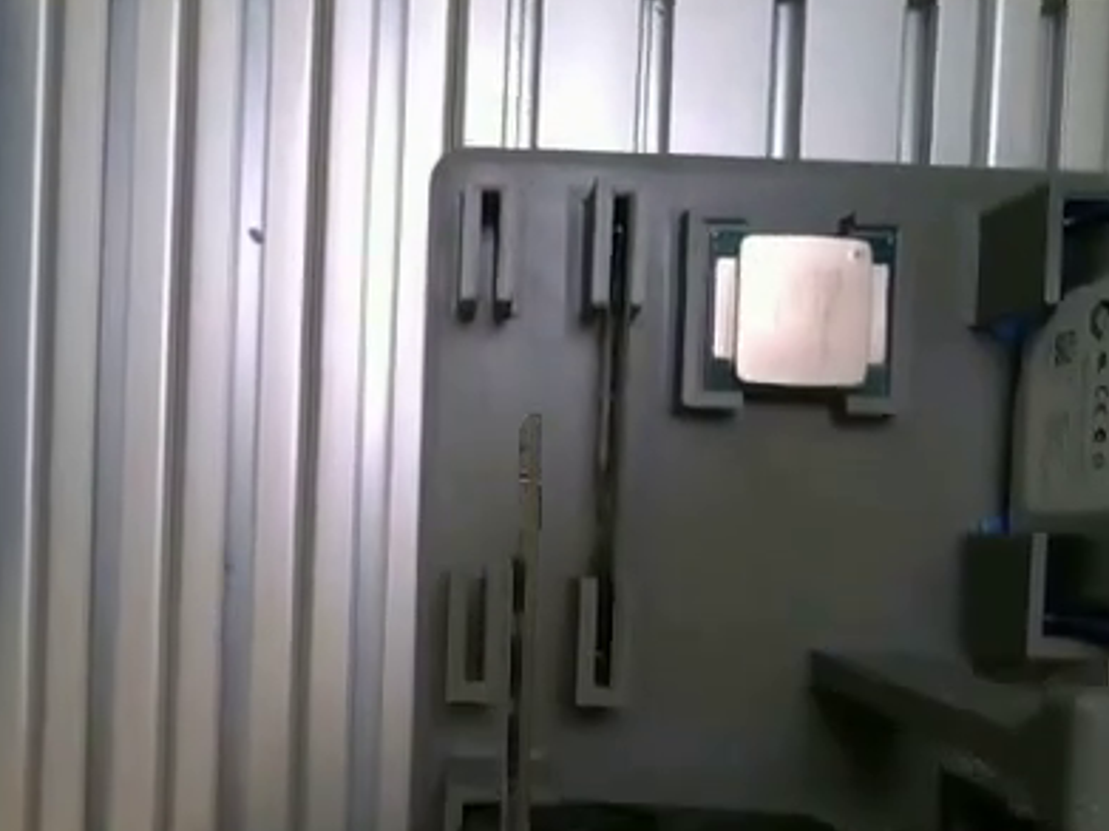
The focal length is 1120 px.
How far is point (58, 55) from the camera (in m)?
0.332
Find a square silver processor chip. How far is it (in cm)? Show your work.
Position in the image: (798, 296)
Endpoints: (716, 311), (875, 311)
Apparent size = 875 - 716 = 159 px
Real size ~ 4.5 cm
Distance = focal length * real size / apparent size = 1120 * 4.5 / 159 = 31.7 cm
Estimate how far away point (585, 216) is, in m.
0.324
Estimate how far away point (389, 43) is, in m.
0.334
